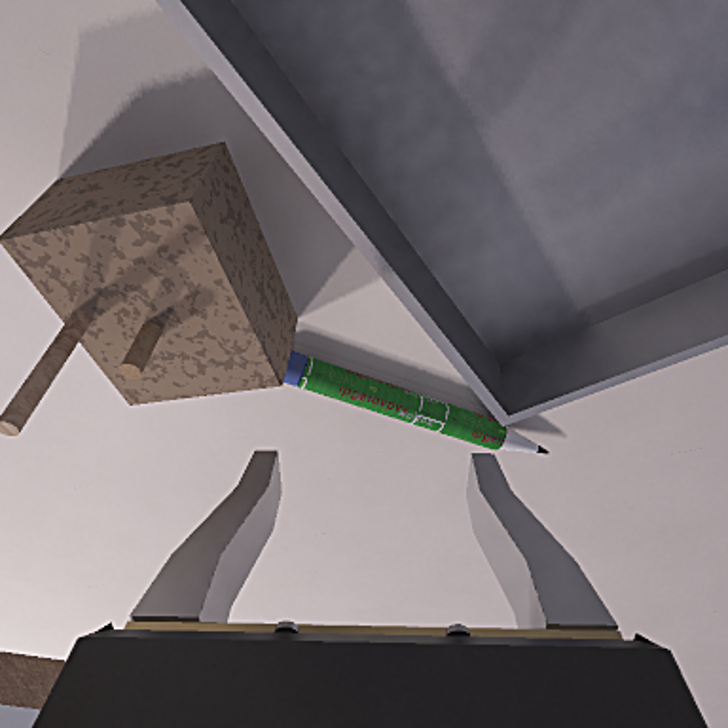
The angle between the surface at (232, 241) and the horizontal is 90 degrees.
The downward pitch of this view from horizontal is 46 degrees.
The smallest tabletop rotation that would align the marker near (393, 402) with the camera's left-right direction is 23 degrees.
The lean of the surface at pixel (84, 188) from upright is 0 degrees.
